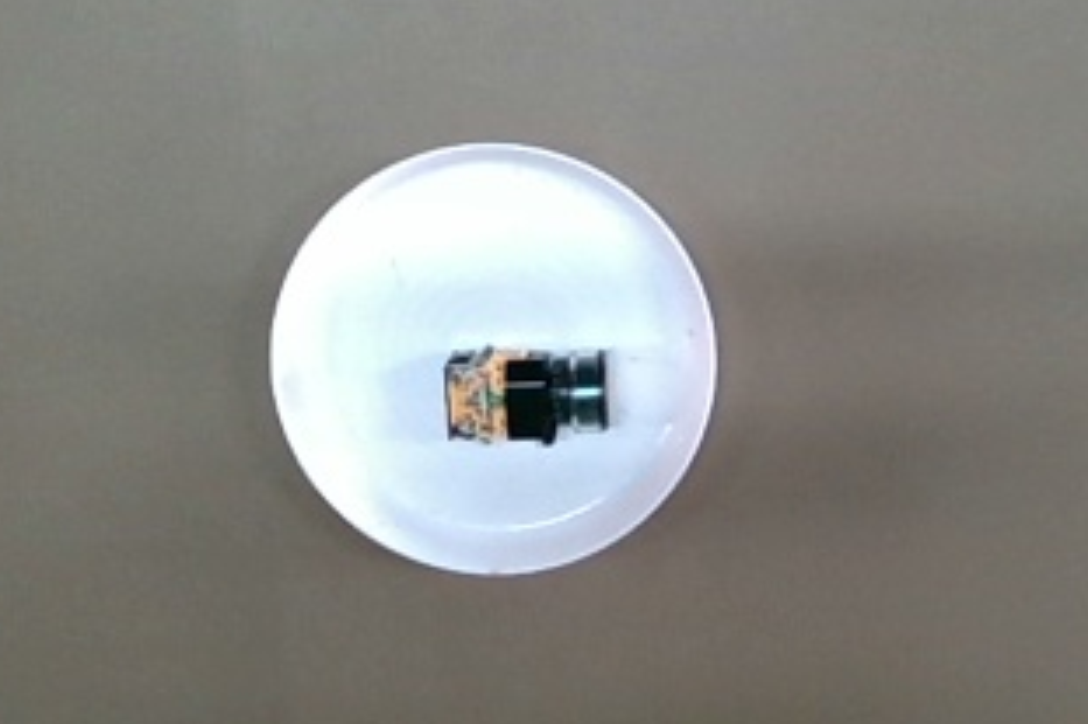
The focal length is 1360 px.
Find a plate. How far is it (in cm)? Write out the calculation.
Position in the image: (474, 246)
Edge pixels: (271, 358), (715, 358)
Apparent span = 715 - 271 = 444 px
Actual span ≈ 18.6 cm
Distance from the camera = focal length * actual span / apparent span = 1360 * 18.6 / 444 = 57.0 cm
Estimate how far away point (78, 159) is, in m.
0.561
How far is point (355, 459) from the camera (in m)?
0.584
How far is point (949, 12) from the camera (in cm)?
56.1
